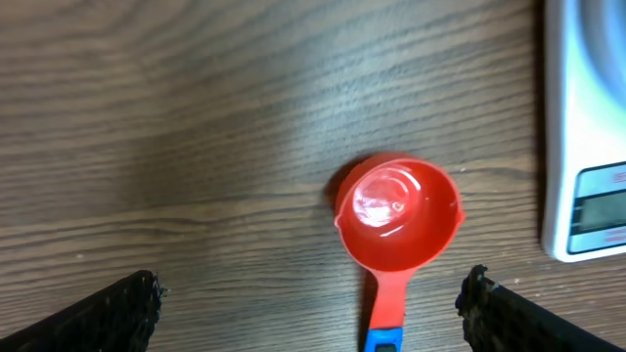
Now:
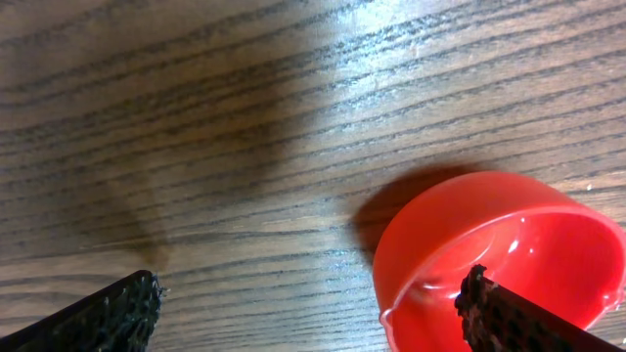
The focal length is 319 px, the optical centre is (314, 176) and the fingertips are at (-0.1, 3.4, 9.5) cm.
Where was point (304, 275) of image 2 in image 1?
[298, 222]
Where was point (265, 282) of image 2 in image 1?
[275, 226]
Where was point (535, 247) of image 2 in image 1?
[427, 196]
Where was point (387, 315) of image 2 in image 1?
[338, 220]
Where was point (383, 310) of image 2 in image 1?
[335, 217]
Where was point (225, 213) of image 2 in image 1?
[254, 182]
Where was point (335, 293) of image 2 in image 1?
[317, 236]
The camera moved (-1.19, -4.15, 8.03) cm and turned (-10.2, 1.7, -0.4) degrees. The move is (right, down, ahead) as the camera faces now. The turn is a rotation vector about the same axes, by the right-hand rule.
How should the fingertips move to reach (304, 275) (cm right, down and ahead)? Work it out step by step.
Same point in image 1: (298, 222)
Lens distortion: small
Corrected for the turn = (298, 222) rotated by (10.2, -1.7, 0.4) degrees = (289, 165)
Disparity in y = 165 - 275 = -110 px
Pixels from centre = 165 - 176 = -11 px
Depth = (focal length * move down - pixels from centre * move ahead) / disparity = (319 * (-4.15) - (-11) * 8.03) / (-110) = (-1323.85 - (-88.33)) / (-110) = -1235.52 / (-110) = 11.2 cm
Right of the camera = (x - centre x) * depth / focal length = (304 - 314) * 11.2 / 319 = -0.4 cm
Down from the camera = (y - centre y) * depth / focal length = (275 - 176) * 11.2 / 319 = 3.5 cm
From the fingertips = (right, down, depth) - fingertips = (-0.4, 3.5, 11.2) - (-0.1, 3.4, 9.5) = (-0.3, 0.1, 1.7) cm
Is that point where the fingertips would close? maybe
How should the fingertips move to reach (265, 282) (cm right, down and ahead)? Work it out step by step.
Same point in image 1: (275, 226)
Lens distortion: small
Corrected for the turn = (275, 226) rotated by (10.2, -1.7, 0.4) degrees = (266, 169)
Disparity in y = 169 - 282 = -113 px
Pixels from centre = 169 - 176 = -7 px
Depth = (focal length * move down - pixels from centre * move ahead) / disparity = (319 * (-4.15) - (-7) * 8.03) / (-113) = (-1323.85 - (-56.21)) / (-113) = -1267.64 / (-113) = 11.2 cm
Right of the camera = (x - centre x) * depth / focal length = (265 - 314) * 11.2 / 319 = -1.7 cm
Down from the camera = (y - centre y) * depth / focal length = (282 - 176) * 11.2 / 319 = 3.7 cm
From the fingertips = (right, down, depth) - fingertips = (-1.7, 3.7, 11.2) - (-0.1, 3.4, 9.5) = (-1.6, 0.3, 1.7) cm
Is that point where the fingertips would close? maybe
